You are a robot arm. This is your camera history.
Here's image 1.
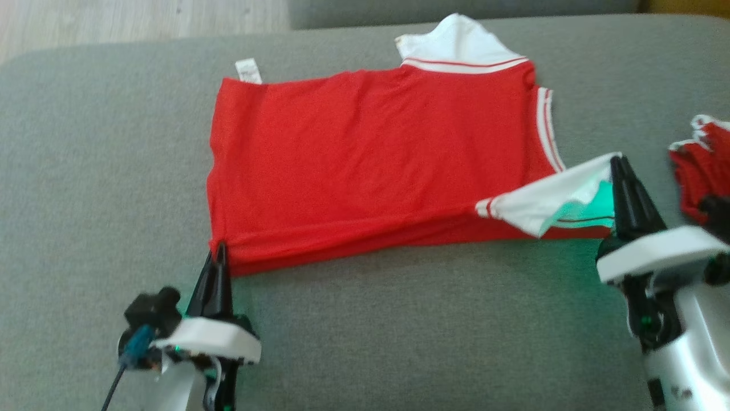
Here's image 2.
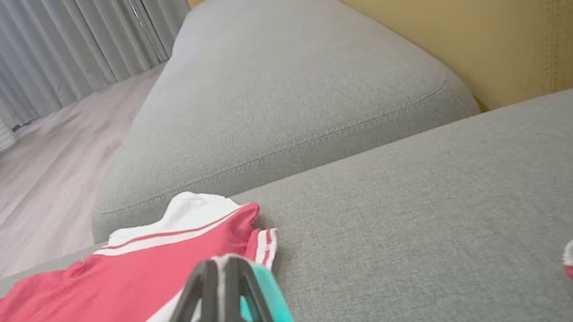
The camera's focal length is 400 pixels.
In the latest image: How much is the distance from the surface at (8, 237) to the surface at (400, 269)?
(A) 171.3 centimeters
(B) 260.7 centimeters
(A)
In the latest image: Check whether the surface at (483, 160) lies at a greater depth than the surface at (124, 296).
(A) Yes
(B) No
(A)
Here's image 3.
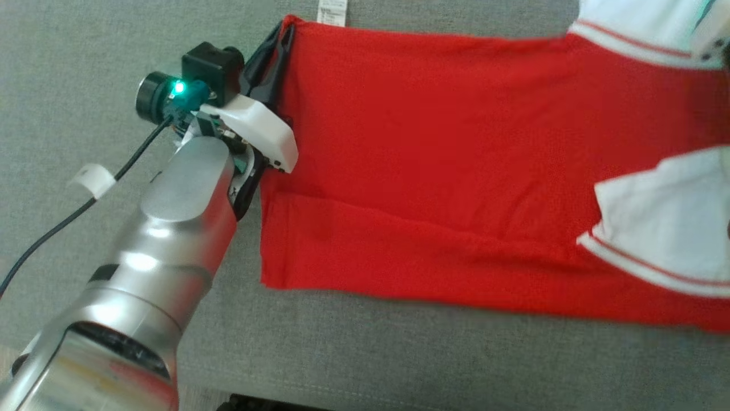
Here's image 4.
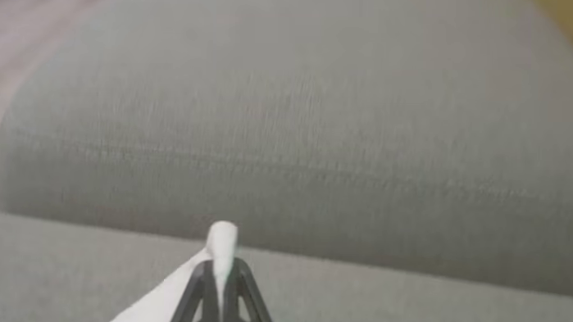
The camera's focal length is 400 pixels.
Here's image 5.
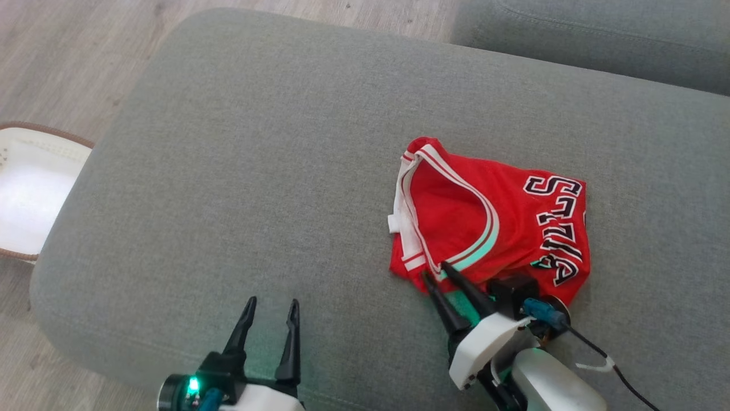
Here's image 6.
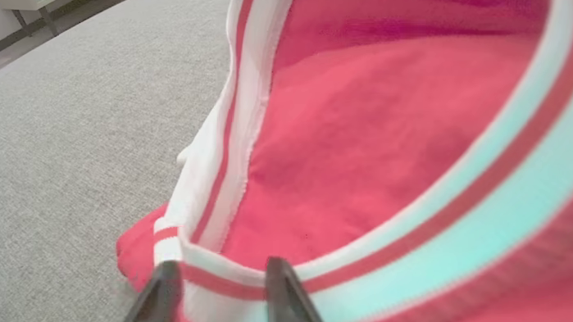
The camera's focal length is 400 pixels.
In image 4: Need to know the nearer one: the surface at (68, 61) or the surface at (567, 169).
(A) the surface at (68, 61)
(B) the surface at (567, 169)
(B)
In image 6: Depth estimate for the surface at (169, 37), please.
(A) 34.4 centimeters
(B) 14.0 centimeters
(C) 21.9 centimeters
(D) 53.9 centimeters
(A)
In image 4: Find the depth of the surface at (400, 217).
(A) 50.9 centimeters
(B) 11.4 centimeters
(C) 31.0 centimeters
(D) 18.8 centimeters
(C)
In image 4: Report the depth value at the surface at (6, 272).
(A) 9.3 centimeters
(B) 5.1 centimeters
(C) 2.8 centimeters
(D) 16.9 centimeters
(D)
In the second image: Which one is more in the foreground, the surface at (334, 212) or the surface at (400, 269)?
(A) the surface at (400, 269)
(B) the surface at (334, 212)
(A)
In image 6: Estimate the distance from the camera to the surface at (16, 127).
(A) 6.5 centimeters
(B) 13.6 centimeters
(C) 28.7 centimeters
(C)
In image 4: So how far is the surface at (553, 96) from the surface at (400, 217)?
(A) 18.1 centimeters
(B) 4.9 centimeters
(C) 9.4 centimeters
(A)
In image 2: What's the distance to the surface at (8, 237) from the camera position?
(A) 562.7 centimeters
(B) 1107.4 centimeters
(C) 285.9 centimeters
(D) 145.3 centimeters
(D)
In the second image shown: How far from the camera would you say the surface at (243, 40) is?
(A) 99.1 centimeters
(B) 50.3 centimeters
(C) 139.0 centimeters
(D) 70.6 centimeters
(A)
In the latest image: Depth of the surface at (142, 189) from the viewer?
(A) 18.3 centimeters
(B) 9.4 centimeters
(A)
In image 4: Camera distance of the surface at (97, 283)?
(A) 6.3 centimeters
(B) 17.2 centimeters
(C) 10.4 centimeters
(B)
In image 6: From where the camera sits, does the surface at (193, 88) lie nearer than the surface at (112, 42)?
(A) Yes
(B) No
(A)
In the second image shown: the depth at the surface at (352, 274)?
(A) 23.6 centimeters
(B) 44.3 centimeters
(A)
